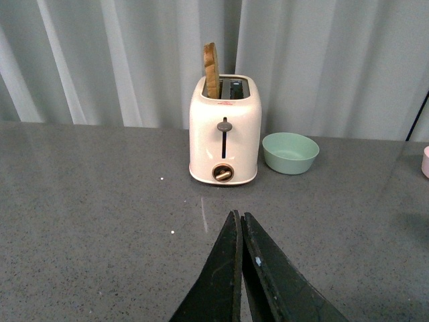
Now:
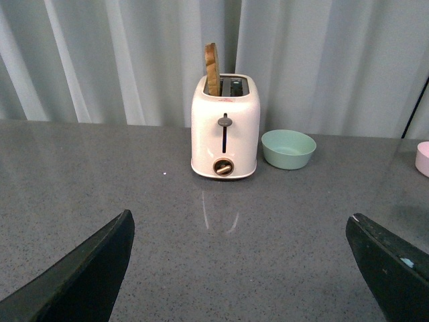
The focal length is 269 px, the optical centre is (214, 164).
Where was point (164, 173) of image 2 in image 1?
[161, 178]
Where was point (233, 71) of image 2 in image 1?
[233, 71]
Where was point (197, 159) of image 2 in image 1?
[195, 165]
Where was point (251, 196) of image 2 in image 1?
[252, 203]
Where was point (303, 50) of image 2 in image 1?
[305, 50]
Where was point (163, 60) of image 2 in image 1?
[161, 59]
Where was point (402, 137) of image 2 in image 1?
[407, 140]
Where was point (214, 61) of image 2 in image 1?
[213, 62]
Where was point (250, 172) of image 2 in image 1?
[250, 177]
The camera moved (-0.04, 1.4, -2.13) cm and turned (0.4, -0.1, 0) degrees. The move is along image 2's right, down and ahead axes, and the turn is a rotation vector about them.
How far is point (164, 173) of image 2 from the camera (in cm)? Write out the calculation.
Same point in image 1: (161, 178)
Lens distortion: small
Corrected for the turn = (161, 178) rotated by (-0.4, 0.1, 0) degrees = (161, 180)
Shift in y = 180 - 173 = 7 px, too small to triangulate
Depth by eye ≈ 56.6 cm
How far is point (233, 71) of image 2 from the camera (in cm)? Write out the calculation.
Same point in image 1: (233, 71)
Lens distortion: small
Corrected for the turn = (233, 71) rotated by (-0.4, 0.1, 0) degrees = (233, 73)
Shift in y = 73 - 71 = 2 px, too small to triangulate
Depth by eye ≈ 68.1 cm
